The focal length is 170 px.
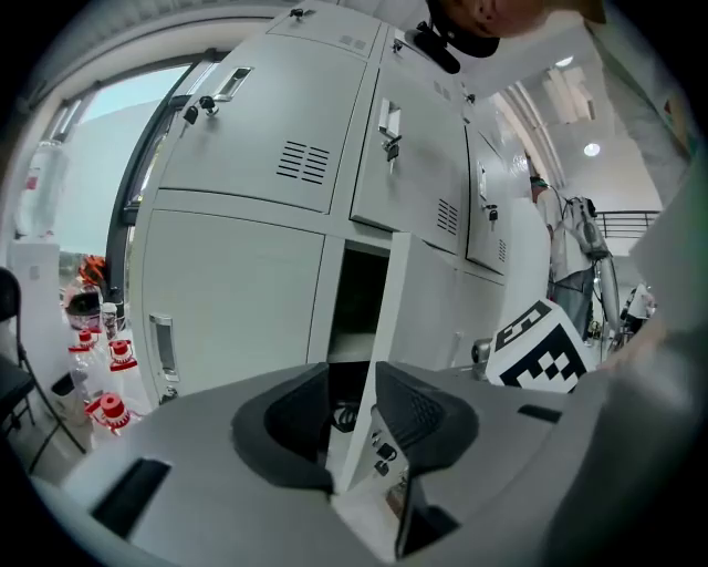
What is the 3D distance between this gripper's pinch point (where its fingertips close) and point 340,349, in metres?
0.190

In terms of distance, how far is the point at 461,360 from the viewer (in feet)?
1.278

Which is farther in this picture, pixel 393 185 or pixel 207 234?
pixel 393 185

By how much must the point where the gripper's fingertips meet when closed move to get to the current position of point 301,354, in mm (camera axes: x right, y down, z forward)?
(-89, 55, 124)

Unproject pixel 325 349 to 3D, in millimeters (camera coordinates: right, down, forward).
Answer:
(-46, 104, 247)

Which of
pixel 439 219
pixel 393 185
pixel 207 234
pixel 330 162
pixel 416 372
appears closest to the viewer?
pixel 416 372

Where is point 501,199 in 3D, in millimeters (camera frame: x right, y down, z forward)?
(475, -270, 405)

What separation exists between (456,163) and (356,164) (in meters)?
0.269

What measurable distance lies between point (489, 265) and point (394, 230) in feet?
1.063

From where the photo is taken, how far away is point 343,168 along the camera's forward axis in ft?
0.740

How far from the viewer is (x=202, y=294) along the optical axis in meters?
0.175

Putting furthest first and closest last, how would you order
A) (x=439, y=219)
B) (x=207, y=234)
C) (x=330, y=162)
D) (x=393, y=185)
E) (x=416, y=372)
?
(x=439, y=219) → (x=393, y=185) → (x=330, y=162) → (x=207, y=234) → (x=416, y=372)

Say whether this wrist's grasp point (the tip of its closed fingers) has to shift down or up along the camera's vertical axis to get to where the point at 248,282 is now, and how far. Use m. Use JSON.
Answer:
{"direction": "up", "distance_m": 0.053}

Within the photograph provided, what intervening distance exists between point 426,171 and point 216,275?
1.284ft

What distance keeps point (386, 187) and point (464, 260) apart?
0.813ft

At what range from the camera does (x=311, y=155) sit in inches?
8.12

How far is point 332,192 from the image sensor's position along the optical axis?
225mm

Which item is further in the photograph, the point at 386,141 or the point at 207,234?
the point at 386,141

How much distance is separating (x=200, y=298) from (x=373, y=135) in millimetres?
359

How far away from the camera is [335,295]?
0.244 meters

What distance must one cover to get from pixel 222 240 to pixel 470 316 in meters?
0.529

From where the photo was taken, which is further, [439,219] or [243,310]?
[439,219]

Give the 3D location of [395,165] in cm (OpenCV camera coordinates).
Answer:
(6.8, -19.9, 24.5)

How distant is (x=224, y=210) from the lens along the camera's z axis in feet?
0.573

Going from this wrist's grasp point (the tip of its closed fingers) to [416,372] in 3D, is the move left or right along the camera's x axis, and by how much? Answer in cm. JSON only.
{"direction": "right", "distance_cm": 2.6}

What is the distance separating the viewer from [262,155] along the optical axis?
0.182 metres

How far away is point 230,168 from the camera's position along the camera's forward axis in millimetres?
169
